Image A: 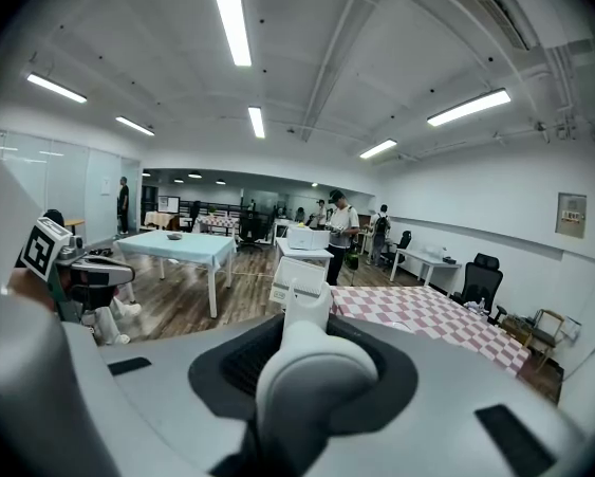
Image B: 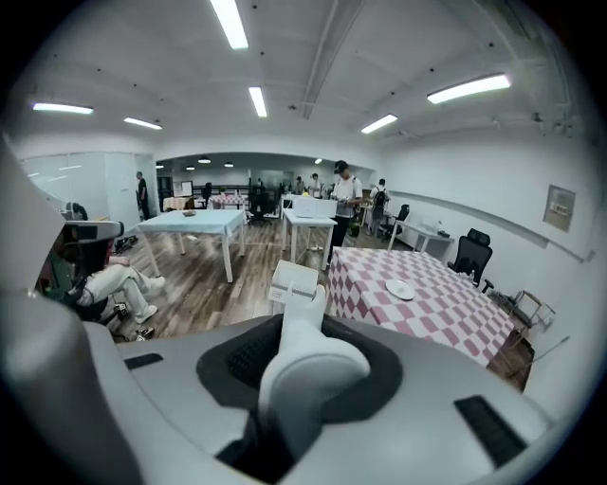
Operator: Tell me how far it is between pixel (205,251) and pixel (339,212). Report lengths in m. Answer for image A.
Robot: 1.75 m.
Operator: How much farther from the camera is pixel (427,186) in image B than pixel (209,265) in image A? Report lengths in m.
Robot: 1.21 m.
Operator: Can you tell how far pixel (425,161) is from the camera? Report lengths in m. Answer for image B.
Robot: 2.49 m.
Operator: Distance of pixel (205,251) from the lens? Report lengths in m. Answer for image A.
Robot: 1.44 m.
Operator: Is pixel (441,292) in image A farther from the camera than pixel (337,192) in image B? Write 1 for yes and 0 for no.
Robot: 1
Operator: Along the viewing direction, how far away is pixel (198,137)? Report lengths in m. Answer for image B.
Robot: 2.97 m.
